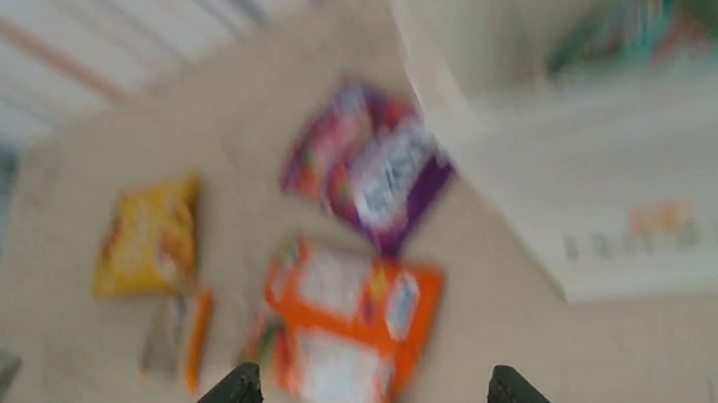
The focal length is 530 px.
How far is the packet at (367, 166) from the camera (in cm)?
47.5
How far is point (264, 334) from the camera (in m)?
0.464
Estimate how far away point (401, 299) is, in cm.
41.5
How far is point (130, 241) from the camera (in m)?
0.606
